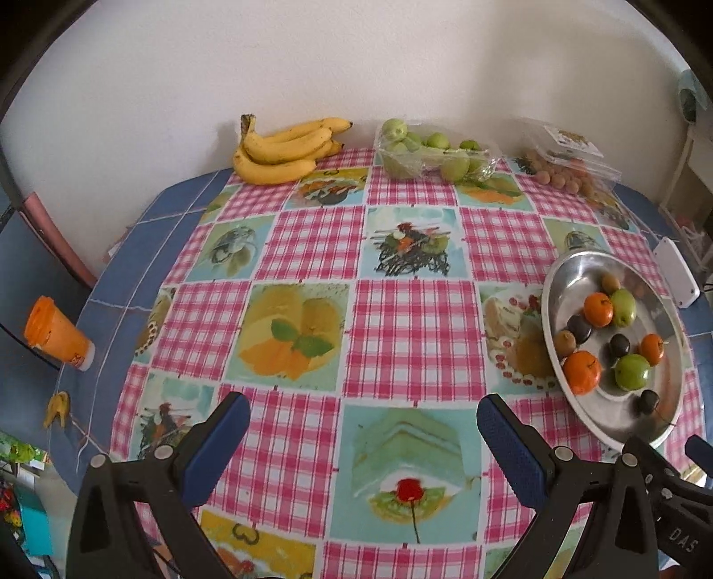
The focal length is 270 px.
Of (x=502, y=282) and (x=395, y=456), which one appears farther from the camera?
(x=502, y=282)

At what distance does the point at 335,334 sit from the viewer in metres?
0.26

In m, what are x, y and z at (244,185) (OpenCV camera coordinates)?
(-0.221, -0.242, 0.446)

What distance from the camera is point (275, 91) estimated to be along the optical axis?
0.37 metres

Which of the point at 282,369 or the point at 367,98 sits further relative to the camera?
the point at 367,98

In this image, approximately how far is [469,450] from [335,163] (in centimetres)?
47.1

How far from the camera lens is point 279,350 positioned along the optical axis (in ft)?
0.84

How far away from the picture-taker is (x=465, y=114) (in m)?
0.38

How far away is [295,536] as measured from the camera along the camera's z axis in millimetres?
160

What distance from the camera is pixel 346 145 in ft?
1.50

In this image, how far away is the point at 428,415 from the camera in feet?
0.68

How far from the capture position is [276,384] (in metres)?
0.24

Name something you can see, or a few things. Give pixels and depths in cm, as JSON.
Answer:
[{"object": "table", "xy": [401, 321], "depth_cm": 25.6}]

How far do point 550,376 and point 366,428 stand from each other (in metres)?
0.17

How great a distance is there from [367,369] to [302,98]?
48.1 centimetres

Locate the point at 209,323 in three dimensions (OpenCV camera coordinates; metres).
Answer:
(-0.176, 0.012, 0.284)

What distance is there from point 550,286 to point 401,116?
396 mm
